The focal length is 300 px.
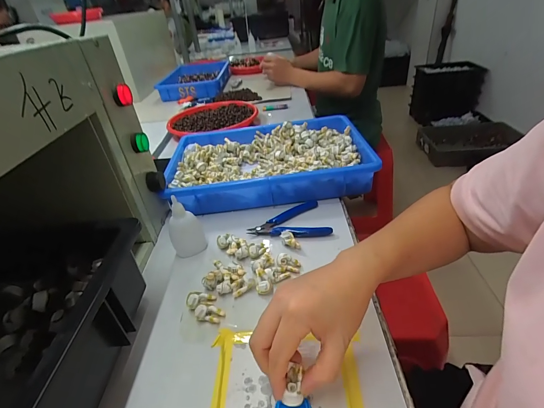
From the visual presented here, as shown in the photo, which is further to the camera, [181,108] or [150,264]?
[181,108]

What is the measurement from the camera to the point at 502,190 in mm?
273

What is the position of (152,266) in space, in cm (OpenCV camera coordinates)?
(-16.7, 8.7, 42.3)

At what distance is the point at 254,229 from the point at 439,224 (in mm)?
248

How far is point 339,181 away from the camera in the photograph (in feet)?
1.619

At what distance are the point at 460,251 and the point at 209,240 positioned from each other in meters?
0.337

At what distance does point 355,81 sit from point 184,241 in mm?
849

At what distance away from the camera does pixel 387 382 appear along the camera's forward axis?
10.83 inches

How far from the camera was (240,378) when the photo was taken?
0.937 ft

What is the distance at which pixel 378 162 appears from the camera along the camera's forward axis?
47.9cm

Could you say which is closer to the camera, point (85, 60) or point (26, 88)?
point (26, 88)

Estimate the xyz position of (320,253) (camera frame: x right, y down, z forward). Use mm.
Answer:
(67, 69, 419)

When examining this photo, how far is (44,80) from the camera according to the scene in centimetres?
27.2

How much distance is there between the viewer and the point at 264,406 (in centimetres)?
26.4

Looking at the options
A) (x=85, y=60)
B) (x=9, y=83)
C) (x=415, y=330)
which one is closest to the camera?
(x=9, y=83)

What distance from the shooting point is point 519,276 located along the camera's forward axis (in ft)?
0.783

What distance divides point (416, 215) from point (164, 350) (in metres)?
0.315

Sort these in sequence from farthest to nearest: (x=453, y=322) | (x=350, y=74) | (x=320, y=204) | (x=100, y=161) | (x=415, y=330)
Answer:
(x=453, y=322), (x=350, y=74), (x=415, y=330), (x=320, y=204), (x=100, y=161)

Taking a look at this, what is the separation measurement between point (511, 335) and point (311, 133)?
1.561 ft

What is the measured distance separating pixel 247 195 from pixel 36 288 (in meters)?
0.301

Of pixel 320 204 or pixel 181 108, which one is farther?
pixel 181 108

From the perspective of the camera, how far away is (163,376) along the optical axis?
0.975 feet

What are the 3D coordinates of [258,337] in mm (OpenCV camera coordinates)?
(-11, 111, 253)
